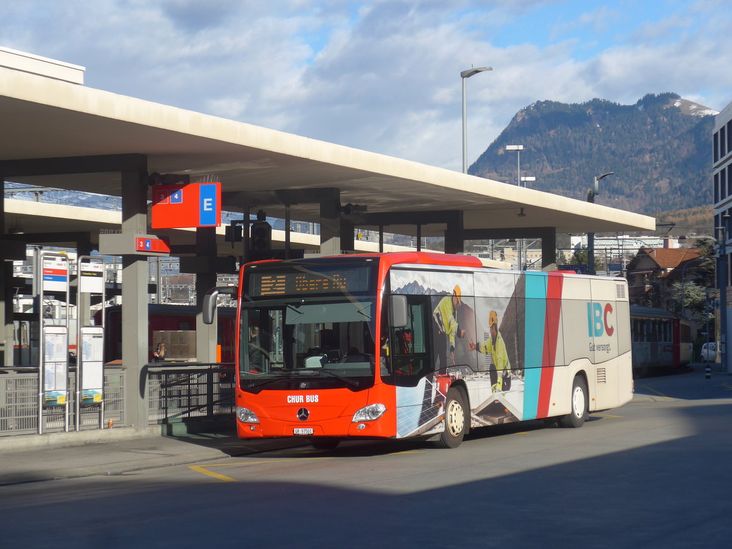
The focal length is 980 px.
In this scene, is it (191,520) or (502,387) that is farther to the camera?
(502,387)

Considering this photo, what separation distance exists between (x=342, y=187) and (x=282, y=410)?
10805 mm

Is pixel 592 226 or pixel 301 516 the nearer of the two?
pixel 301 516

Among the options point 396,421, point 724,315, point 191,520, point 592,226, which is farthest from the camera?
point 724,315

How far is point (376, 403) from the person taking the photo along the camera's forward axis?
13852mm

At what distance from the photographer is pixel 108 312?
4209 centimetres

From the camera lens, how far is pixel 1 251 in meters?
24.0

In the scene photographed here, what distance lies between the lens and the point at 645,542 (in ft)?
24.9

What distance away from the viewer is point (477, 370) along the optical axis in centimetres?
1623

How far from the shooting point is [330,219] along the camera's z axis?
2423 centimetres

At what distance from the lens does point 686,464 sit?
1262cm

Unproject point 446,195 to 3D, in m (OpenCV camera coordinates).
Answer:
(2.13, -2.08, 25.92)

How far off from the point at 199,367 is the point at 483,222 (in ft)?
49.4

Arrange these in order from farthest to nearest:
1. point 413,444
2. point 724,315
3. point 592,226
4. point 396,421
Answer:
1. point 724,315
2. point 592,226
3. point 413,444
4. point 396,421

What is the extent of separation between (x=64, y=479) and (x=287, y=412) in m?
3.22

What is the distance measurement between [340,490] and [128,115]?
7.23 meters

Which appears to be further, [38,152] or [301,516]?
[38,152]

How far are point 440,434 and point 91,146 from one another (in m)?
7.95

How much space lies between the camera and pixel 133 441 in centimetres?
1692

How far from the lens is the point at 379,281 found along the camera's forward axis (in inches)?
558

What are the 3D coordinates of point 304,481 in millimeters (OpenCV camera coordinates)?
(-729, 2440, 11586)

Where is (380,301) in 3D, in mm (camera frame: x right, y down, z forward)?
(205, 380, 14070)

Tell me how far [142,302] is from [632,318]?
3300 centimetres
